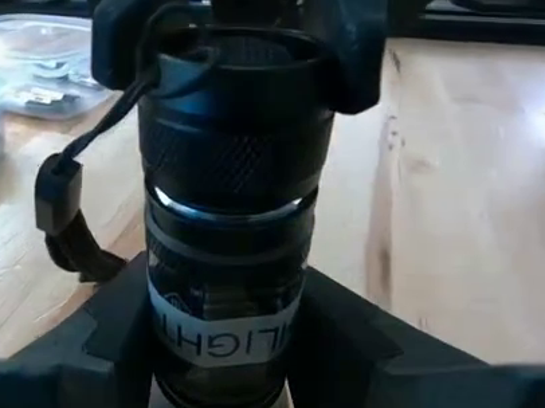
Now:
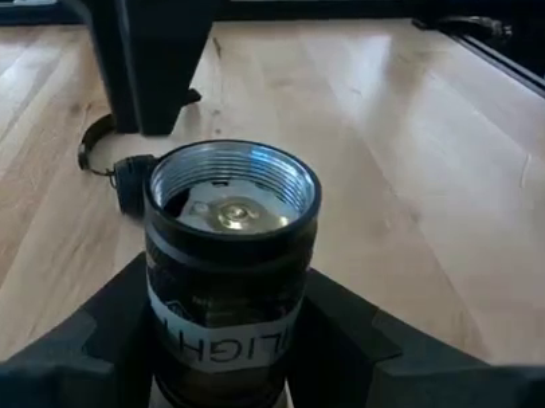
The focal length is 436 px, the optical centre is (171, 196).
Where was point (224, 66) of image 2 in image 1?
[403, 78]
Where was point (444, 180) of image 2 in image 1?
out of view
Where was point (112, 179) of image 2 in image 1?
hidden
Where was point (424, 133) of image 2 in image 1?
out of view
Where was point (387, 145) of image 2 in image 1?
out of view
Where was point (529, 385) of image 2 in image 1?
on the gripper
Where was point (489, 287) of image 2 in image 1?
out of view
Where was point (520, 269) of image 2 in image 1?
out of view
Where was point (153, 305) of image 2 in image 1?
on the gripper
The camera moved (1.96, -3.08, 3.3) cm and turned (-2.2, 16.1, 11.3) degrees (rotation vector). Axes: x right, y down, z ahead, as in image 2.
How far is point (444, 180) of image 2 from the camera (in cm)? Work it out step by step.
In image 1: out of view, so can't triangulate
Estimated depth ~ 22.4 cm
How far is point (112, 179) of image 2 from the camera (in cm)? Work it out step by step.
In image 1: hidden, so can't triangulate
Estimated depth ~ 23.3 cm
